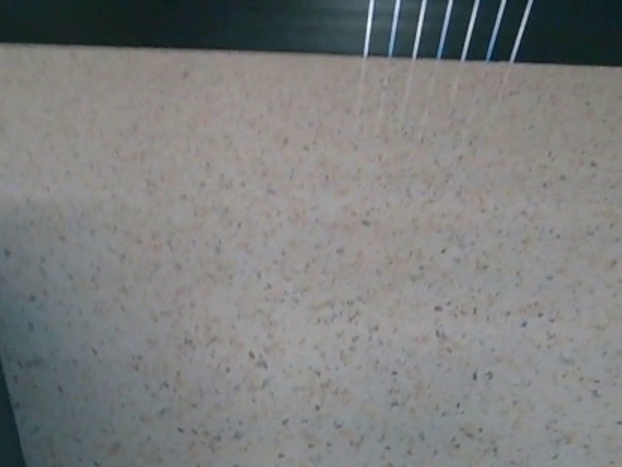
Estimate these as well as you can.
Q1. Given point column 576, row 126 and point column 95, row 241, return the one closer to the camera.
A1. The closer one is point column 95, row 241.

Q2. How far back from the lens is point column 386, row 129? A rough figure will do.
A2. About 39 centimeters from the camera.

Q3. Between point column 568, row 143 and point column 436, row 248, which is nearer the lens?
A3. Point column 436, row 248 is nearer the lens.

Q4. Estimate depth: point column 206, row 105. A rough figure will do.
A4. Roughly 40 centimeters.

